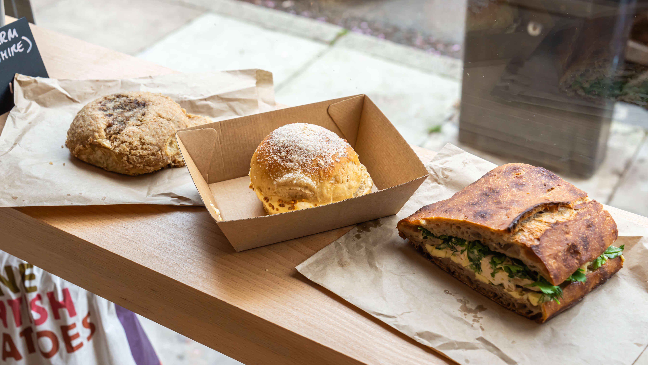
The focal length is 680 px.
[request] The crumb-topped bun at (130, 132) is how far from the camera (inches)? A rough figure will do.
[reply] 22 in
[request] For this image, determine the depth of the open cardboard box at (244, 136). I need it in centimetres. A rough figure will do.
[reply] 57 cm
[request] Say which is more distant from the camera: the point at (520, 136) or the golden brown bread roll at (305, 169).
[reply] the point at (520, 136)
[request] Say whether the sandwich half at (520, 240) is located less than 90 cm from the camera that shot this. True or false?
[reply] true
